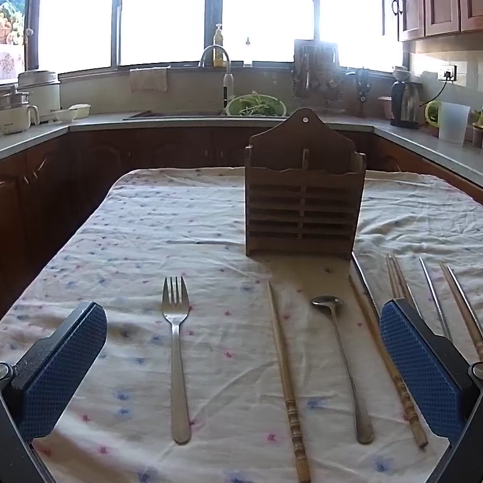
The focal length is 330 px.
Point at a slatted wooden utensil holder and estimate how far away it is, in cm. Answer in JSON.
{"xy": [303, 170], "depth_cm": 38.0}
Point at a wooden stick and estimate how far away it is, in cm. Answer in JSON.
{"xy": [303, 470], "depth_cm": 15.8}
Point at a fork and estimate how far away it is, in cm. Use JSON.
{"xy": [175, 303], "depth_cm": 32.7}
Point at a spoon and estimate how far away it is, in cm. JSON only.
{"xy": [330, 303], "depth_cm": 32.4}
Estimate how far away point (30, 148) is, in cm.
110.6
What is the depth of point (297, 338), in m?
0.282
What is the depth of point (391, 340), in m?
0.096
